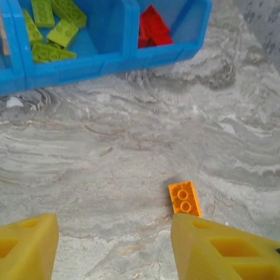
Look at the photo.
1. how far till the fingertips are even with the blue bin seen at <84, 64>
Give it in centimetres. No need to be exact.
approximately 26 cm
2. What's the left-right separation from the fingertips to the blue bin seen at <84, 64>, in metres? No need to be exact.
left: 0.04 m
